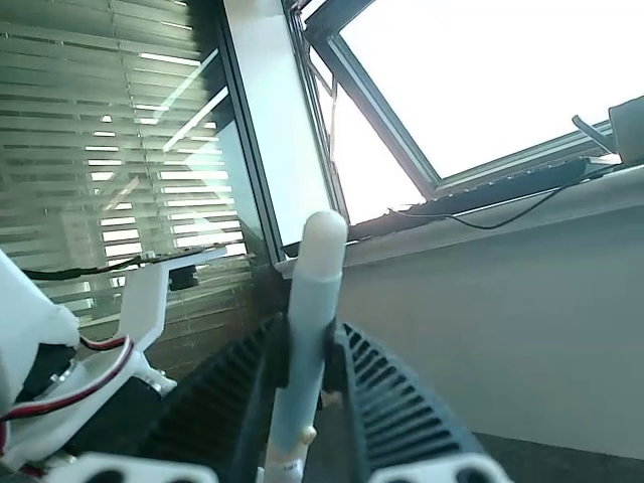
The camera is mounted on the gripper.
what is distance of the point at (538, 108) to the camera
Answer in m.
0.782 m.

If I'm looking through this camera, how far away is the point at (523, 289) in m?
0.480 m.

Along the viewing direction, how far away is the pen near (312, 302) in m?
0.119 m.

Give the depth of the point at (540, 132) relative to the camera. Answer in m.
0.799 m.

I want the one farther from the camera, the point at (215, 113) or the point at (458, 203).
The point at (215, 113).

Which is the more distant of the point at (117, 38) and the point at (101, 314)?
The point at (117, 38).

